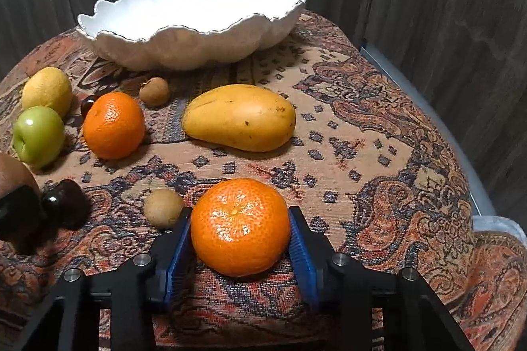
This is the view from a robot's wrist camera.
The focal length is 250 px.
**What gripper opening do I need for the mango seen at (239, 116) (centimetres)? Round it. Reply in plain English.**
The mango seen at (239, 116) has a width of 4 centimetres.

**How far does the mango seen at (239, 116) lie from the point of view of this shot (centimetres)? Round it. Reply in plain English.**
The camera is separated from the mango seen at (239, 116) by 14 centimetres.

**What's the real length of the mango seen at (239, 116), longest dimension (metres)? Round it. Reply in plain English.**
Taking its longest dimension, the mango seen at (239, 116) measures about 0.07 metres.

